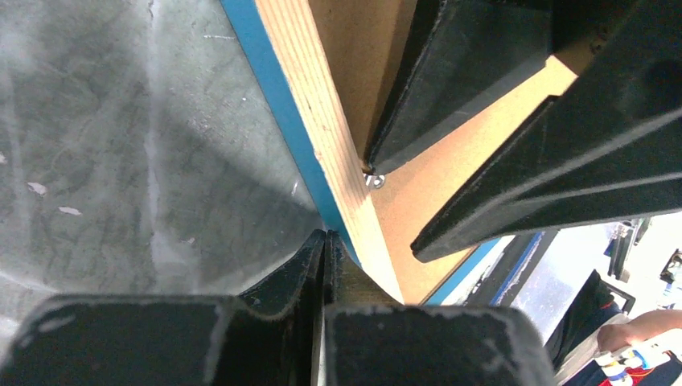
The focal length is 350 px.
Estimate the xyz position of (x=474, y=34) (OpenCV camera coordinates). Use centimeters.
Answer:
(4.0, -4.8, 10.2)

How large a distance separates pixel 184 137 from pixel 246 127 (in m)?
0.02

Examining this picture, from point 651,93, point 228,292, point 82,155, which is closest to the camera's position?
point 651,93

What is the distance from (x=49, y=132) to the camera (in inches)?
3.25

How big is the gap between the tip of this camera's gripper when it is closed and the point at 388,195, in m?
0.04

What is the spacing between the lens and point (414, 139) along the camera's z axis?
5.19 inches

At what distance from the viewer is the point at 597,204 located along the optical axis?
9.7 cm

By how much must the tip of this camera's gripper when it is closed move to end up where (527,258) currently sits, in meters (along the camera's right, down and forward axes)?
(0.203, 0.049, 0.212)

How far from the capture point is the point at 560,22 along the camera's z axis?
4.29 inches

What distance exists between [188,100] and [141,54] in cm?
1.6

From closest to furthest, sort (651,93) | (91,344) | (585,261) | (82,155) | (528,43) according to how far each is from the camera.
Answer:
(91,344) → (651,93) → (82,155) → (528,43) → (585,261)

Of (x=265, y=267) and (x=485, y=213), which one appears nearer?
(x=485, y=213)

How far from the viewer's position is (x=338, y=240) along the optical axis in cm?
12.5

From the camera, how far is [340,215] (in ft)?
0.43

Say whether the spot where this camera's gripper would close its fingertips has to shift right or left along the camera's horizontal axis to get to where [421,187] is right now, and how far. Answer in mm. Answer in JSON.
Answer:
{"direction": "right", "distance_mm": 49}

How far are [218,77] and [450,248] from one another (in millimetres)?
87

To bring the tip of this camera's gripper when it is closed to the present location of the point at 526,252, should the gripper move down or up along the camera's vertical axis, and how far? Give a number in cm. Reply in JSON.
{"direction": "down", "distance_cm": 4.2}

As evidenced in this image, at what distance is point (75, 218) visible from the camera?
0.305ft

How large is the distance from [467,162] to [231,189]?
0.473 feet

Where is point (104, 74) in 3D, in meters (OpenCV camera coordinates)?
(-0.058, -0.030, 0.085)

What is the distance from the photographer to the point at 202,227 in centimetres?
11.8

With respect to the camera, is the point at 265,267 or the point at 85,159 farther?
the point at 265,267

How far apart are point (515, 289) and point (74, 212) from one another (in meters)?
0.40

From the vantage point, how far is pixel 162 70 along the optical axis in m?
0.09

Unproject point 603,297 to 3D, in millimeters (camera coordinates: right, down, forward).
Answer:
(786, 307, 1024)

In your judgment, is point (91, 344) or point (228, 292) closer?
point (91, 344)

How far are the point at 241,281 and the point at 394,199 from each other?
8.1 cm
